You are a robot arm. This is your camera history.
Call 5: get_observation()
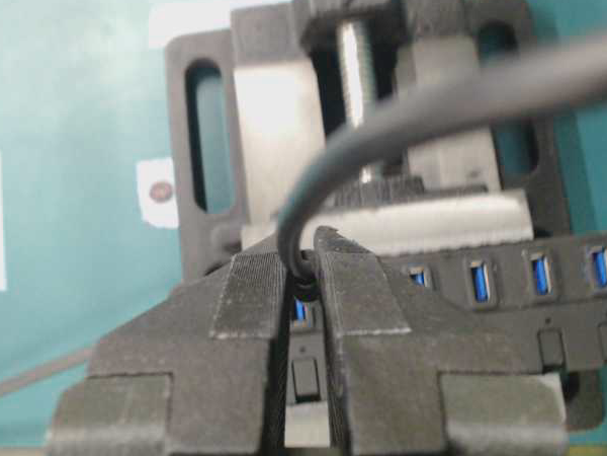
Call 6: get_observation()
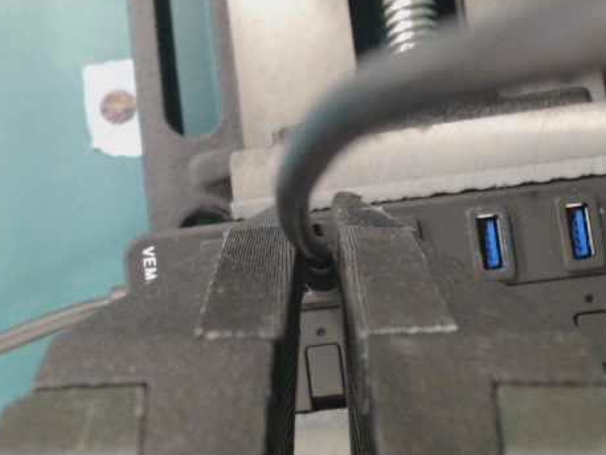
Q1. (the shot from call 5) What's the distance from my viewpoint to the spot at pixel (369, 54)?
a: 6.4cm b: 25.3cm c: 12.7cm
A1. b

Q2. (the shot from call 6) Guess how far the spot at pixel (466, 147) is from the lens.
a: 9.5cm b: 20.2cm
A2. b

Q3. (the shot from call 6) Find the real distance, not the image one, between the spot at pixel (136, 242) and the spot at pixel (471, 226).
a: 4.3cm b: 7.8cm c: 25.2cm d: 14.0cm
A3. b

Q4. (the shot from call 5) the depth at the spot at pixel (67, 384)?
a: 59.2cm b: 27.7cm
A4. b

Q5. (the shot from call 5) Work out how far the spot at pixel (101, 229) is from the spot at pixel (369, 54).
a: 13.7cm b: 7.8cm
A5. a

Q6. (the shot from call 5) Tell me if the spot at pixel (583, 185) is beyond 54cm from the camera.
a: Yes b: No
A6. b

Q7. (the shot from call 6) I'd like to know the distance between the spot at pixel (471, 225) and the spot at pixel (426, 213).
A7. 1.1cm

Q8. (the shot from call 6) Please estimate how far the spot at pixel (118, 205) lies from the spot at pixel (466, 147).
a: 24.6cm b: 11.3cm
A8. b

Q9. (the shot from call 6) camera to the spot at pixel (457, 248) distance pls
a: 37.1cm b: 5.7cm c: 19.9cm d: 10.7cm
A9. c

